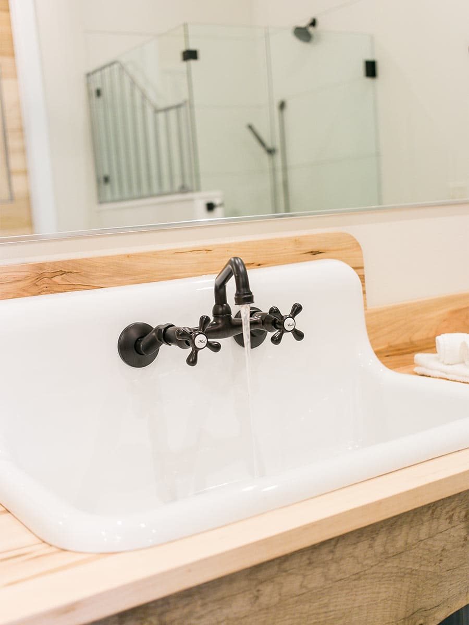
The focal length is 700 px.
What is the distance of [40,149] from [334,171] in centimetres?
58

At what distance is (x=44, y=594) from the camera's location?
555 mm

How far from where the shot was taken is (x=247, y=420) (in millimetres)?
1145

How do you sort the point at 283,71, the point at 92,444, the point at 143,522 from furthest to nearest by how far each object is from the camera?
1. the point at 283,71
2. the point at 92,444
3. the point at 143,522

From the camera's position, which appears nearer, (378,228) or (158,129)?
(158,129)

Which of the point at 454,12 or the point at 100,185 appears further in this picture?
the point at 454,12

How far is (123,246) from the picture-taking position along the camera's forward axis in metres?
1.16

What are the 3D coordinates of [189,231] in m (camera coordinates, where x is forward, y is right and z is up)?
(1.22, -0.08, 0.14)

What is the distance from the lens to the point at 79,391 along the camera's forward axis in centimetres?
101

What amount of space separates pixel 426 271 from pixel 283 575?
38.1 inches

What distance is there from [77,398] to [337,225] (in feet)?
2.10

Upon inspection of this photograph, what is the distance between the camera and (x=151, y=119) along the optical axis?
1177mm

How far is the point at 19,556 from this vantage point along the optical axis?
633mm

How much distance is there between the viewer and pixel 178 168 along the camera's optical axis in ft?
3.95

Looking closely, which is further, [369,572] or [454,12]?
[454,12]

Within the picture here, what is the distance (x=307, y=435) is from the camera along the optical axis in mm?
1183

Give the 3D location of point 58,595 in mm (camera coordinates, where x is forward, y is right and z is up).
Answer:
(550, -138, -221)

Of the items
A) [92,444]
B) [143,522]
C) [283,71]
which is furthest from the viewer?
[283,71]

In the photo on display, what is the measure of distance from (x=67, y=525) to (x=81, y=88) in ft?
2.41

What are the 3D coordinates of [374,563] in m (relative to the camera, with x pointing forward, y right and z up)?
(0.72, 0.14, -0.26)

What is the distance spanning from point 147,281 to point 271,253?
25cm

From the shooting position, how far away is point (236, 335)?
1049 mm

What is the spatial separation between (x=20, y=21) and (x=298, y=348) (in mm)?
685
